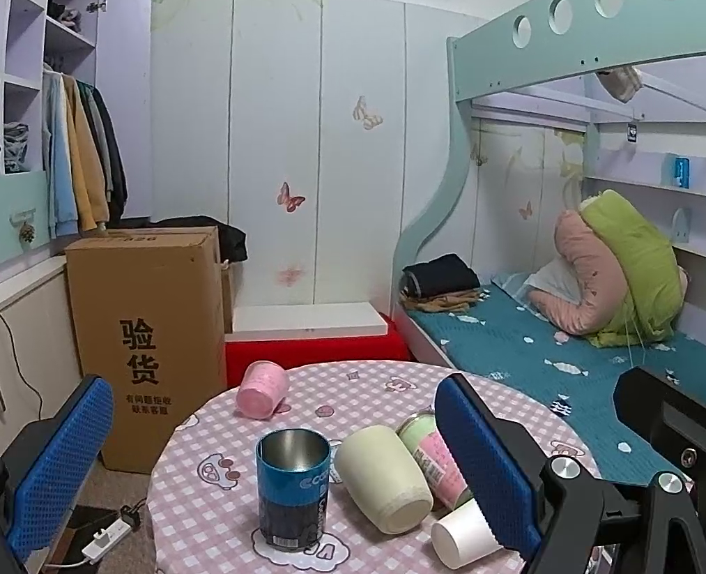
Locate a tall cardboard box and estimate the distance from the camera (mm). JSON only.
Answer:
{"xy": [148, 340], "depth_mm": 1162}

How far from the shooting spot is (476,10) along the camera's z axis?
1.81 meters

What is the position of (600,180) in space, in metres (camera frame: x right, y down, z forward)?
(1.397, -0.543, 2.034)

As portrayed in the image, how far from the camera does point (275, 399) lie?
57.7 centimetres

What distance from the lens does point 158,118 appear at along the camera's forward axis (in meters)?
1.61

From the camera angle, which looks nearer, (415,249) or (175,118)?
(175,118)

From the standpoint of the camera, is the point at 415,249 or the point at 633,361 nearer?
the point at 633,361

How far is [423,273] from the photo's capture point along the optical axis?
184.5 centimetres

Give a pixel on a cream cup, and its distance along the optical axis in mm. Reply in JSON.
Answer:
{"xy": [383, 479], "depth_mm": 387}

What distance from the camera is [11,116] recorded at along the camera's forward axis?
96.9 centimetres

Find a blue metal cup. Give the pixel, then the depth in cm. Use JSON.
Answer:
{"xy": [292, 488], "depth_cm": 33.1}

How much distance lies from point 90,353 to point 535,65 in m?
1.74

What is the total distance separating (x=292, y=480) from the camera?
12.90 inches

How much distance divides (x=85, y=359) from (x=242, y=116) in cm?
118.7

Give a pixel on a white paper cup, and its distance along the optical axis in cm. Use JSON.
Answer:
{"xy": [463, 534], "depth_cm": 32.8}

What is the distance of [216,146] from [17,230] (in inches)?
38.55

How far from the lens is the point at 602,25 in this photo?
86.0cm

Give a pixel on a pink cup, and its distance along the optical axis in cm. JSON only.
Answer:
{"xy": [263, 388], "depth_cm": 56.9}

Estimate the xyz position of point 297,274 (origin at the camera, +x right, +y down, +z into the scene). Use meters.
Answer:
(-0.252, -0.058, 1.953)

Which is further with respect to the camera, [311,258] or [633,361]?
[311,258]

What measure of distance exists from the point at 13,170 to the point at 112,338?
61.4cm

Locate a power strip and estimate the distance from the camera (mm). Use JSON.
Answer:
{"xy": [109, 534], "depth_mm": 966}

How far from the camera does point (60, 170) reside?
108.2 cm
